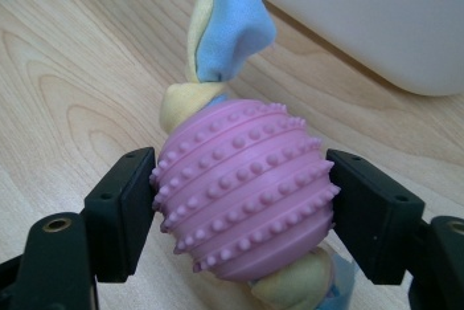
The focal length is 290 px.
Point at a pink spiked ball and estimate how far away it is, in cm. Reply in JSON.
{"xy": [245, 187], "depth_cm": 7.4}
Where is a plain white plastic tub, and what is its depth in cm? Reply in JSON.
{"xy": [423, 41], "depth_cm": 12.5}
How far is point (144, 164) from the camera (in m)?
0.09
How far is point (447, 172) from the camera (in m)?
0.14
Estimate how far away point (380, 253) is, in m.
0.07
